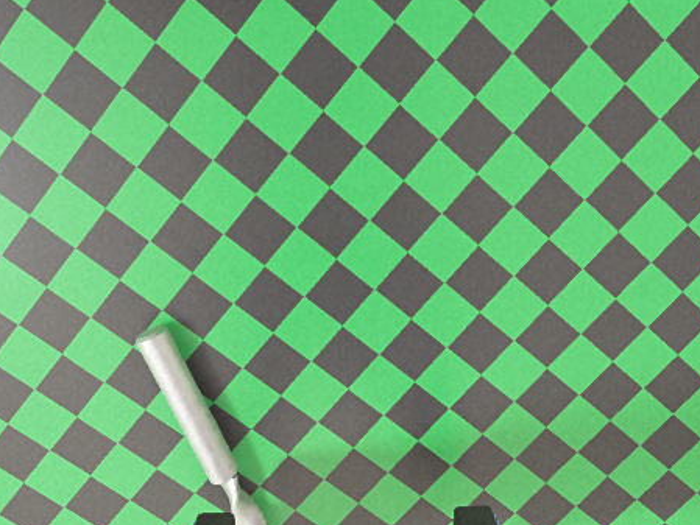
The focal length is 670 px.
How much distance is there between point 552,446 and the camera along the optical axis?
12.5 centimetres

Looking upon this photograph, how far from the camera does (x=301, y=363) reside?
0.385 feet

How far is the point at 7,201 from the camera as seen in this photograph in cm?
10.7

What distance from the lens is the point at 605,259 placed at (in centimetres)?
11.6

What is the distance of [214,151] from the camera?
107mm

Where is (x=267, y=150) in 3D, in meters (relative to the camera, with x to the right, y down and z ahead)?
(-0.013, -0.018, 0.107)

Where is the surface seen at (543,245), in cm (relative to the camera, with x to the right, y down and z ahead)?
(3.3, -0.3, 11.5)

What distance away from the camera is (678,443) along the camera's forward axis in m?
0.127

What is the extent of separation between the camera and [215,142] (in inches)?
4.20

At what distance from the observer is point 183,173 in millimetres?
107

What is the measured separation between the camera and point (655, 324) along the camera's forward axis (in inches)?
4.73

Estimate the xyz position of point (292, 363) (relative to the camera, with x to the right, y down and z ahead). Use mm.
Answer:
(-10, 18, 117)
